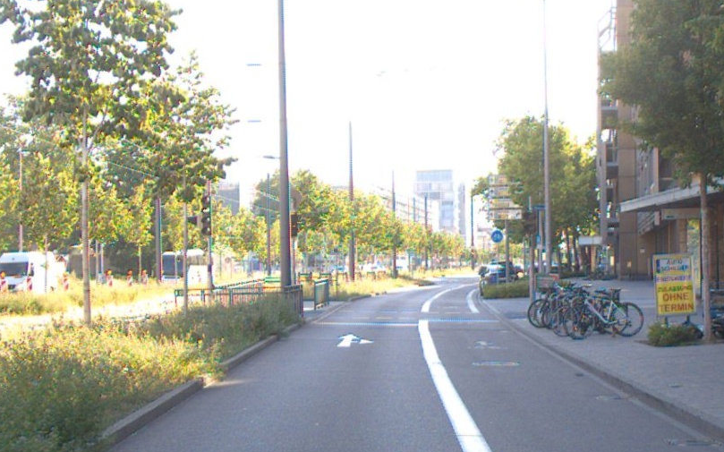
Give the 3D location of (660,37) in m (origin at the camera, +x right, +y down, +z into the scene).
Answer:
(5.47, -3.30, 26.49)

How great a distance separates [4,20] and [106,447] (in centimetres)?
963

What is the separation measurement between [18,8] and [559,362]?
33.7 ft

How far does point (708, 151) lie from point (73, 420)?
62.0ft

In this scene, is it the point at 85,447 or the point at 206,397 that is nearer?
the point at 85,447

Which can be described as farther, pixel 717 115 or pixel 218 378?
pixel 717 115

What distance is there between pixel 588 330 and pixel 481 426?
16064 mm

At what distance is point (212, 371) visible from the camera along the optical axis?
736 inches

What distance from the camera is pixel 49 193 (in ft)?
204

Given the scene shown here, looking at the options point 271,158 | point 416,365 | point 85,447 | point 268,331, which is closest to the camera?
point 85,447

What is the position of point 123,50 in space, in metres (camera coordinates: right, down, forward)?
(-3.12, -2.18, 19.02)

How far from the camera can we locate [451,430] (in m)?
14.1

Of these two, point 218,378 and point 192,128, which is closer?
point 218,378

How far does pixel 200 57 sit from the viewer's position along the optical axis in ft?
96.7

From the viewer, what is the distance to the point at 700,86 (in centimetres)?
2618

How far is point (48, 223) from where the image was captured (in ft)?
205

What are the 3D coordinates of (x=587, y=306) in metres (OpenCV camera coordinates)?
(4.76, 1.61, 30.37)

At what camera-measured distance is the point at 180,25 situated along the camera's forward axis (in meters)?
19.7

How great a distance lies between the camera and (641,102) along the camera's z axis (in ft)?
87.2

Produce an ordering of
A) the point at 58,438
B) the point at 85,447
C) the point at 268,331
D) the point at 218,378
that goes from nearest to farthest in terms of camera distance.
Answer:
the point at 58,438 → the point at 85,447 → the point at 218,378 → the point at 268,331

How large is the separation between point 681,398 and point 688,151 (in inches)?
456

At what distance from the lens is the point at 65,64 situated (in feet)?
63.6

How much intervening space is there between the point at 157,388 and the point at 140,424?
11.9 ft
